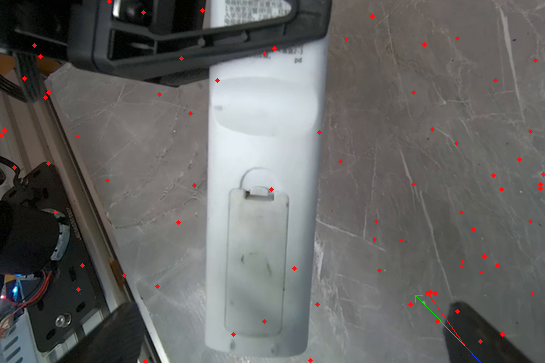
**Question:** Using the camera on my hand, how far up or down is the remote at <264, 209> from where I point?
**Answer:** 0.007m up

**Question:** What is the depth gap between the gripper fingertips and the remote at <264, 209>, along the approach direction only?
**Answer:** roughly 0.041m

